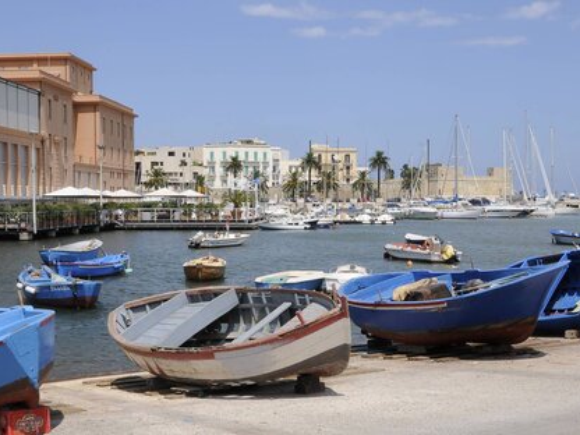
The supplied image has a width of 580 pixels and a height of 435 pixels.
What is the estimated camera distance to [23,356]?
1226cm

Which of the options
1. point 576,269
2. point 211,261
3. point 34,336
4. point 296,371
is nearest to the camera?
point 34,336

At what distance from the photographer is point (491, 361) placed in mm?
19011

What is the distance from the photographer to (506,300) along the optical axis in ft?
62.1

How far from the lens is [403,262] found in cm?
6063

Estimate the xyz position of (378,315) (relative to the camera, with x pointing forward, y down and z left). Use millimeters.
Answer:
(20498, 2146, -1931)

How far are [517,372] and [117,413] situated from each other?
24.6 ft

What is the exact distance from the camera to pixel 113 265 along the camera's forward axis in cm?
4714

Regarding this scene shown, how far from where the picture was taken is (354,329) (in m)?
26.9

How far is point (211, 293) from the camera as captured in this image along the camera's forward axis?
1796 cm

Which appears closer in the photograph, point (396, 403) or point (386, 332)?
point (396, 403)

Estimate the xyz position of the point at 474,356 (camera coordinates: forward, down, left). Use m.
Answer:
(19.93, 2.94, -3.91)

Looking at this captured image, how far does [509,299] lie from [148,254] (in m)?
47.9

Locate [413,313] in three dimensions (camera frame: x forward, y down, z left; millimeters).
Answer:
(19667, 1999, -2581)

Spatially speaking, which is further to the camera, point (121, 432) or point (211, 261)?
point (211, 261)

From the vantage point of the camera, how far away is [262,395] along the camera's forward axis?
15.2 metres

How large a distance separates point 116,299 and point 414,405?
82.6 feet

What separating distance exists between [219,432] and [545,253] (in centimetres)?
6177

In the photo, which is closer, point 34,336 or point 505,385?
point 34,336

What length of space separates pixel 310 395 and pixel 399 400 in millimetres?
1457

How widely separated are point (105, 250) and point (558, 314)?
49.7m

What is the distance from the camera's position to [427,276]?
23169mm

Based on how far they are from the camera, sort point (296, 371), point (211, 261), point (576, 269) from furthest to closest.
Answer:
point (211, 261)
point (576, 269)
point (296, 371)
